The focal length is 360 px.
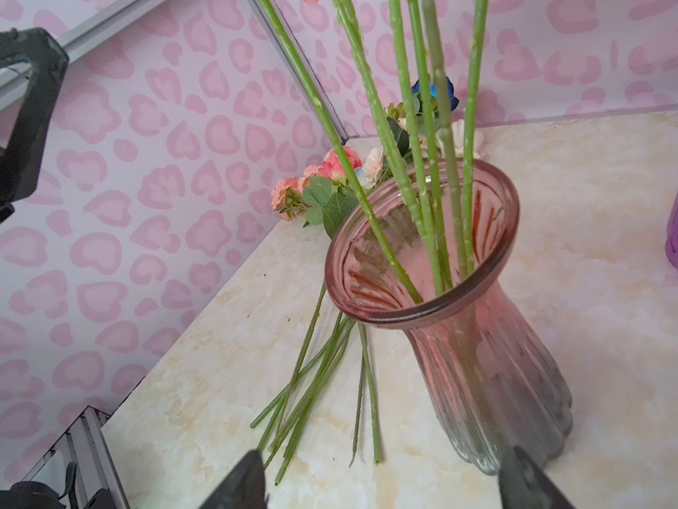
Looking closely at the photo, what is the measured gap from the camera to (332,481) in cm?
34.0

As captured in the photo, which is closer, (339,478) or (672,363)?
(672,363)

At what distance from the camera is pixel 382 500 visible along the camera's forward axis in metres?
0.303

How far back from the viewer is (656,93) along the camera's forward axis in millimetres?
423

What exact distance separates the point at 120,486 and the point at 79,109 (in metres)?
0.532

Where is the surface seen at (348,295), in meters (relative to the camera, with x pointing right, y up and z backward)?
(0.006, -0.019, -0.175)

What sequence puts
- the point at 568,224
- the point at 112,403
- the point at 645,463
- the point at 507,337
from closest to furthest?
the point at 507,337, the point at 645,463, the point at 568,224, the point at 112,403

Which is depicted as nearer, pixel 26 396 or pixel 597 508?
pixel 597 508

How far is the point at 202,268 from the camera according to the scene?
2.556ft

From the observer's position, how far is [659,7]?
37.1 centimetres

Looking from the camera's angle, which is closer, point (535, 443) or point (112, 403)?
point (535, 443)

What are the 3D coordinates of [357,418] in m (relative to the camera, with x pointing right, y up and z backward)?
(0.021, -0.157, -0.362)

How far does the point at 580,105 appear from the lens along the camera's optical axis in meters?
0.495

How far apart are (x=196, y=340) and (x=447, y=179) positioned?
57.6 centimetres

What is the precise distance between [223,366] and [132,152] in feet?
1.295

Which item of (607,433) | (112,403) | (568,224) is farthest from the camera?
(112,403)

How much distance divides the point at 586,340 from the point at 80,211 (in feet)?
2.441

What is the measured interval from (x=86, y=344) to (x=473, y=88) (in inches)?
29.66

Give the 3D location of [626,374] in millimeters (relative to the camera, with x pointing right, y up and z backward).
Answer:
(229, -89, -257)

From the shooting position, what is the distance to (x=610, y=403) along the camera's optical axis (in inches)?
9.90

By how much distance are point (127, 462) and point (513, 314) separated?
1.851 feet

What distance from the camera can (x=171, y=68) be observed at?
0.694 m

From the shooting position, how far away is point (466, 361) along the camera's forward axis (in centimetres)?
18.5
